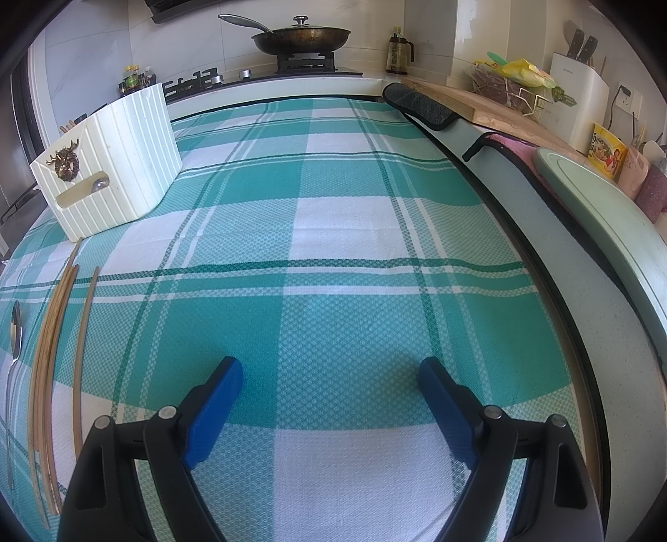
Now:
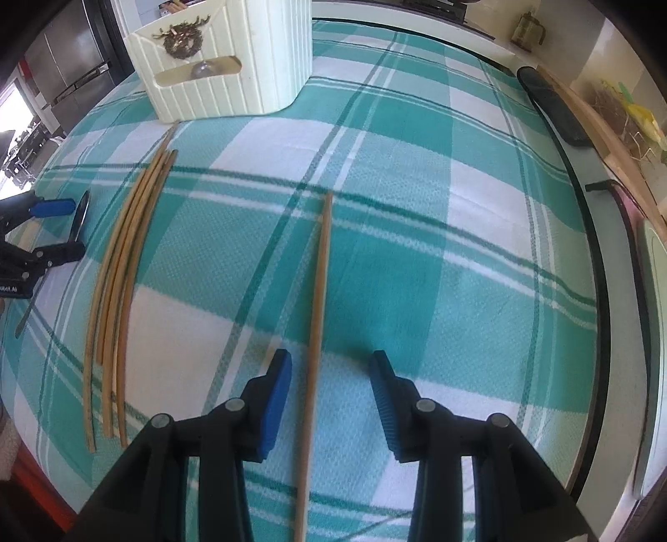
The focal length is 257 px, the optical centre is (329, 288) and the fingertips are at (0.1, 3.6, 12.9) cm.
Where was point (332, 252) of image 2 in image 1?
[177, 322]
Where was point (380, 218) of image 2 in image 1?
[220, 279]
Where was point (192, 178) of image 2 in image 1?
[86, 287]
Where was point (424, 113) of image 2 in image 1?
[274, 168]
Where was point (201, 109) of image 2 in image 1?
[93, 225]
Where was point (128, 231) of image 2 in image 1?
[46, 338]
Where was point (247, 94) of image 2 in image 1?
[120, 203]
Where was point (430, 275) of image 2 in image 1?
[269, 316]
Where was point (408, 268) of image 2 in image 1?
[245, 316]
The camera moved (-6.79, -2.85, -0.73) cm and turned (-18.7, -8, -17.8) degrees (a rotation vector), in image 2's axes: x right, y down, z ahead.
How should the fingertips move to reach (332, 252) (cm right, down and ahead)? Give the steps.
Match in image 1: (177, 322)
Lens distortion: too large to triangulate
Depth by eye ≈ 14.6 cm
Right of the camera = (x - centre x) * depth / focal length = (332 - 329) * 14.6 / 257 = 0.2 cm
Down from the camera = (y - centre y) * depth / focal length = (252 - 288) * 14.6 / 257 = -2.0 cm
Offset = (right, down, depth) - fingertips = (0.2, -2.0, 14.6) - (0.1, 3.6, 12.9) = (0.1, -5.6, 1.7) cm
Between the fingers? no
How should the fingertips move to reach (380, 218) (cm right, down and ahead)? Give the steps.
Match in image 1: (220, 279)
Lens distortion: too large to triangulate
Depth by eye ≈ 15.4 cm
Right of the camera ≈ 3.2 cm
Down from the camera ≈ -4.4 cm
Offset = (right, down, depth) - fingertips = (3.2, -4.4, 15.4) - (0.1, 3.6, 12.9) = (3.1, -8.0, 2.5) cm
Between the fingers? no
